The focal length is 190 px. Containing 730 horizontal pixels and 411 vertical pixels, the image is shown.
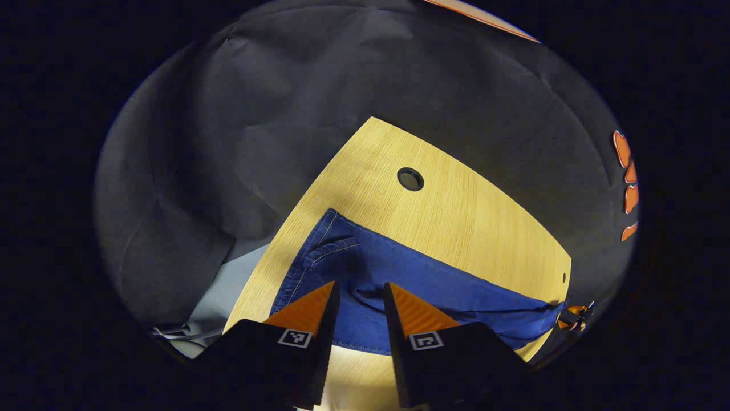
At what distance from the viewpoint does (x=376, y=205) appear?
310 millimetres

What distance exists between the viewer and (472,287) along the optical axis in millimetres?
279

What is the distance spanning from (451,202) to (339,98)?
0.401m

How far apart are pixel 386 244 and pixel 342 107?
40.6cm

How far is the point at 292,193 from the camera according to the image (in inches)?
26.14

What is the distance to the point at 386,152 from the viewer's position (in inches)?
15.08

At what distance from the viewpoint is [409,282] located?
0.258 metres

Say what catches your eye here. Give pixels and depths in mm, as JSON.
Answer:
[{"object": "wooden table", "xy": [456, 200], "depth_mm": 378}, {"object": "blue jeans", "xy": [433, 274], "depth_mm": 275}]

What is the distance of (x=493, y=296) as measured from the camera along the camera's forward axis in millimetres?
280

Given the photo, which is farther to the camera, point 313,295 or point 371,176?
point 371,176

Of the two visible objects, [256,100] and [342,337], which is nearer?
[342,337]

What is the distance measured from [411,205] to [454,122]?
260 mm

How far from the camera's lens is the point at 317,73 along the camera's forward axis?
31.1 cm

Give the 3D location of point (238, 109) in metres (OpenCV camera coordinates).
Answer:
(-0.336, -0.298, 0.326)

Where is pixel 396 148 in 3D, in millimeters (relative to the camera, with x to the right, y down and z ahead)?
(72, -160, 400)

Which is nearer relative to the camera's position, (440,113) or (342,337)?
(342,337)

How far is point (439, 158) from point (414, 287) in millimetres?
362

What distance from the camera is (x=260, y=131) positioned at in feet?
1.354
